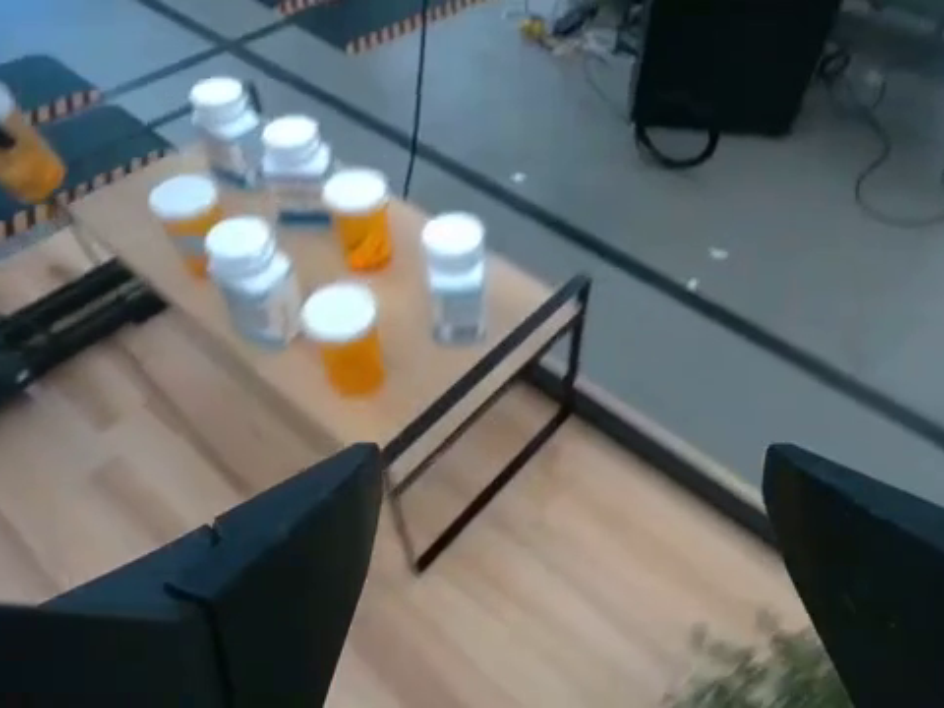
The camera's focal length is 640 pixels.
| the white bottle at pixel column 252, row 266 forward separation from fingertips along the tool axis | 0.299 m. |
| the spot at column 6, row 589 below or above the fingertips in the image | Below. |
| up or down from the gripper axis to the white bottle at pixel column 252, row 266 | Down. |
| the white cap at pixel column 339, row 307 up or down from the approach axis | Down. |
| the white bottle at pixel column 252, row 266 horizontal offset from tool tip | Left 0.179 m. |
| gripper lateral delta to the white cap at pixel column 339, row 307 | Left 0.121 m. |
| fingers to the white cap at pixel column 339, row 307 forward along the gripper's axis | 0.280 m. |
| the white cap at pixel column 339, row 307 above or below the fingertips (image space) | Above. |
